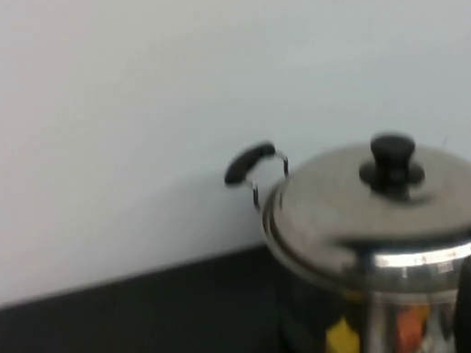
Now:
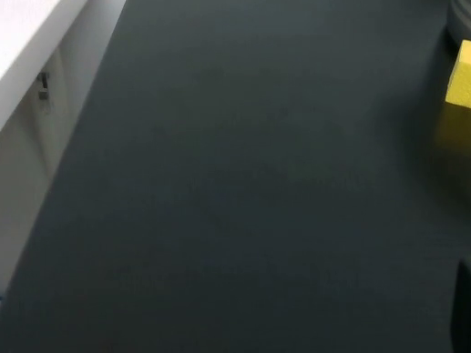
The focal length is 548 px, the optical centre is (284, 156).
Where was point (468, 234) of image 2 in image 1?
out of view
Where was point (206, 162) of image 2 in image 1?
out of view
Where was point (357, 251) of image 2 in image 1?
out of view
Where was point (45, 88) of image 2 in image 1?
out of view
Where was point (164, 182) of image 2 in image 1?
out of view
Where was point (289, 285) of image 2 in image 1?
out of view
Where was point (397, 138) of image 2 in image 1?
out of view
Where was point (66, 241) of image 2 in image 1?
out of view
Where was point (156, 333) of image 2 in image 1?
out of view
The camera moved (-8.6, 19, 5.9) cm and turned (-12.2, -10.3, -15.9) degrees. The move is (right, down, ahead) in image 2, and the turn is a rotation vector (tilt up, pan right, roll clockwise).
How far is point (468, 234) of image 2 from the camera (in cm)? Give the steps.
Same point in image 1: out of view, so can't triangulate
Depth by eye ~ 31.8 cm
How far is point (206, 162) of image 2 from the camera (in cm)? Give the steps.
Same point in image 1: out of view, so can't triangulate
Depth by eye ~ 34.7 cm
